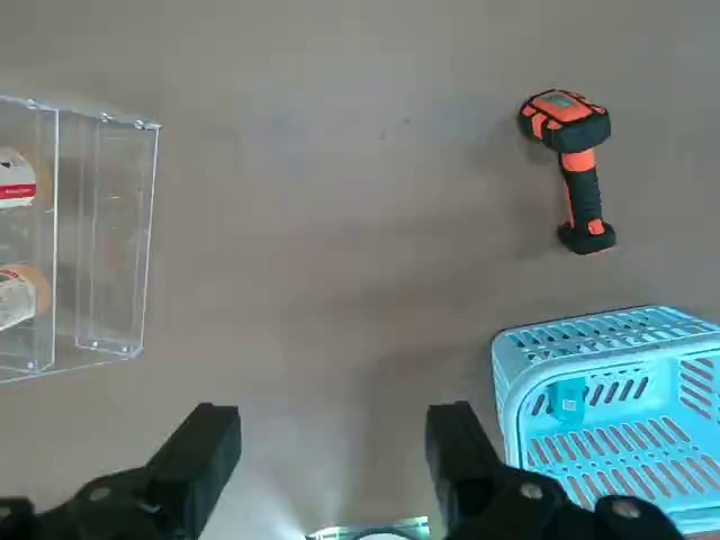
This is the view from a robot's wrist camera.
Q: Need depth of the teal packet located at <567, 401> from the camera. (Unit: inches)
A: Close to 23.3 inches.
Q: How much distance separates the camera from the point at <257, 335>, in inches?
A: 24.0 inches or so.
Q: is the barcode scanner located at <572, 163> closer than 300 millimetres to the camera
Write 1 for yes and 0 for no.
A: 0
